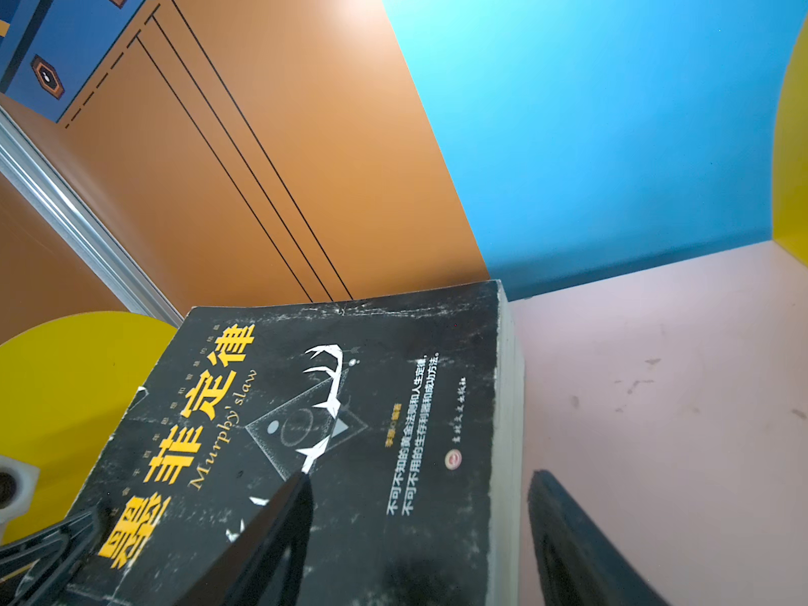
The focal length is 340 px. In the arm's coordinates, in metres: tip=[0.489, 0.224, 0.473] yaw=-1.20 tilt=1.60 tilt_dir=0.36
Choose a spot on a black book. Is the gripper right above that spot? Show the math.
Black book: pixel (371, 394)
Going straight down, the gripper lands at: (455, 548)
Error right in the image: about -0.026 m
Error up in the image: about 0.056 m
Image right, in the arm's axes = (cos(yaw), sin(yaw)) = (cos(-1.20), sin(-1.20)) = (0.362, -0.932)
Image up, in the arm's axes = (-sin(yaw), cos(yaw)) = (0.932, 0.362)
Move = error right * image right + error up * image up = -0.026 * (0.362, -0.932) + 0.056 * (0.932, 0.362) = (0.043, 0.045) m
Goal = tip + move = (0.489, 0.224) + (0.043, 0.045) = (0.532, 0.269) m
Distance to move = sqrt(0.043^2 + 0.045^2) = 0.062 m
Lined up (within 0.02 m)? 0.062 >= 0.02, so no
